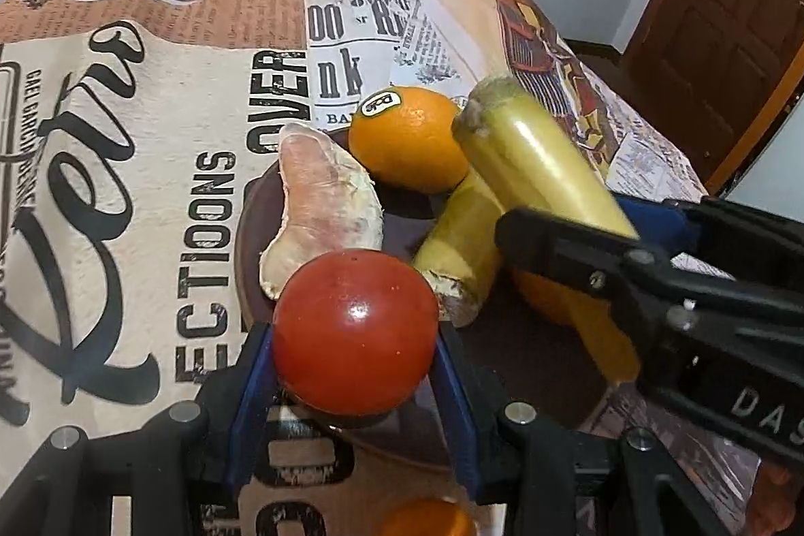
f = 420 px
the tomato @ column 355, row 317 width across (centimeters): 4
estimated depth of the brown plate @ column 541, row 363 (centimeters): 17
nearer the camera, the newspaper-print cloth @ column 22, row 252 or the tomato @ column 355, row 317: tomato
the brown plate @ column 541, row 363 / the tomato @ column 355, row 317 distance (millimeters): 119
